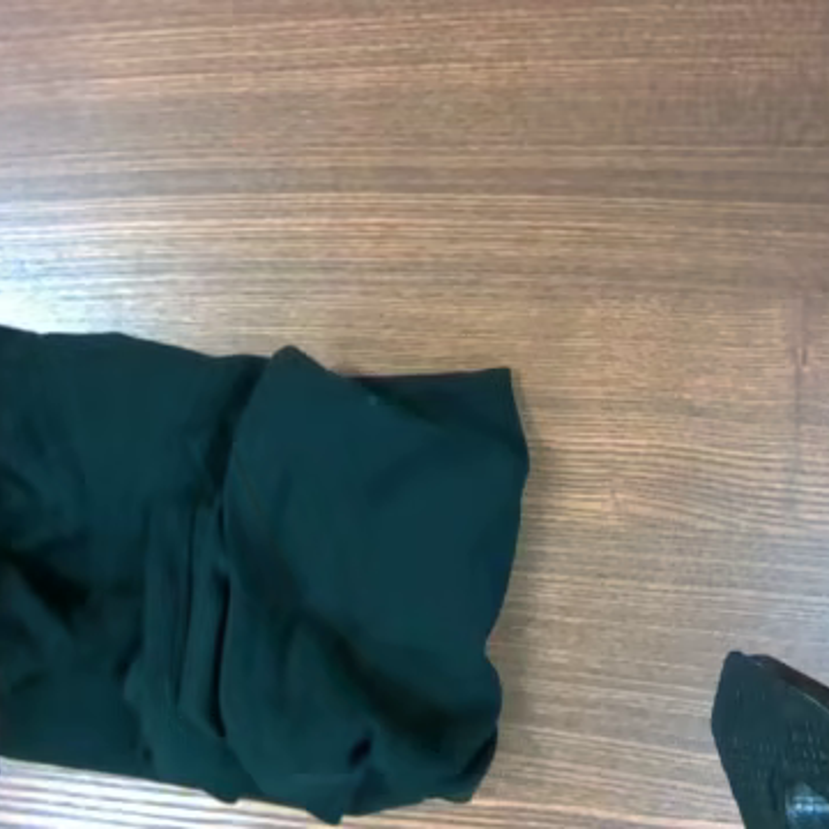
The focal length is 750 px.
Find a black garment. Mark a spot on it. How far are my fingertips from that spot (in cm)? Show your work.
Where the fingertips would meet: pixel (371, 686), depth ≈ 9.5 cm
Black garment: pixel (208, 530), depth ≈ 32.8 cm
Forward = object depth - fingertip depth = 32.8 - 9.5 = 23.3 cm
Right of the fingertips ≈ -7.2 cm
Down from the fingertips ≈ 1.7 cm
Straight-line distance = √(forward² + right² + down²) = √(23.3² + (-7.2)² + 1.7²) = 24.4 cm
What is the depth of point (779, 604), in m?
0.309
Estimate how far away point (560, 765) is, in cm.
31.1
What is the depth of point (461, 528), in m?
0.314
